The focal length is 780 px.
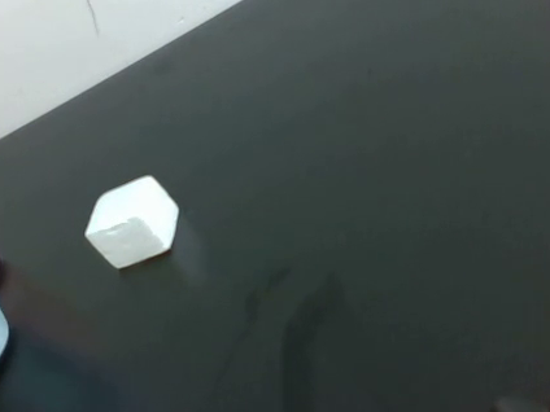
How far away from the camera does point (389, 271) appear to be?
31.0 centimetres

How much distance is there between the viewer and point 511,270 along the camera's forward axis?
0.928ft

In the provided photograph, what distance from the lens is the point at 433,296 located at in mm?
291

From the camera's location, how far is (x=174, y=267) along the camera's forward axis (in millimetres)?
380

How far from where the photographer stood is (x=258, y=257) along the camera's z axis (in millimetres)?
354

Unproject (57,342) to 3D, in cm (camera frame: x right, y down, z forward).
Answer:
(-10.8, 6.8, 38.2)

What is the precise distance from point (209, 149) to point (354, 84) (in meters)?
0.089

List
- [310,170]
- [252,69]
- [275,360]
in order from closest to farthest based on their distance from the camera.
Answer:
[275,360]
[310,170]
[252,69]

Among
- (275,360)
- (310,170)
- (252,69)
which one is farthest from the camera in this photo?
(252,69)

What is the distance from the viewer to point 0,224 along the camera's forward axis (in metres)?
0.506

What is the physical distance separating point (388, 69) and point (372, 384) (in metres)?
0.191

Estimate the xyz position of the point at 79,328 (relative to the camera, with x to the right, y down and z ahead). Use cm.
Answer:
(-9.7, 6.1, 38.1)

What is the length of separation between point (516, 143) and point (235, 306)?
0.440 ft

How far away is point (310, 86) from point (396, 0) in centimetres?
7.2

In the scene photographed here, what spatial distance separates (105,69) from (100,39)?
2.4 cm

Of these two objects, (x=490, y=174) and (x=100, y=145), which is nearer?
(x=490, y=174)

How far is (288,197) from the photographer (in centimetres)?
37.6

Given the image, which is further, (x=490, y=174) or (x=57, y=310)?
(x=57, y=310)

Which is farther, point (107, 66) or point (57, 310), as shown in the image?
point (107, 66)

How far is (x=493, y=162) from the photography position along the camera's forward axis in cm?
32.6

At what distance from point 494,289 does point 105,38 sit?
0.389 metres

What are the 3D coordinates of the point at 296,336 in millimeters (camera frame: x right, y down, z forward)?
(8, 52, 308)

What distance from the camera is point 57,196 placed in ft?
1.624
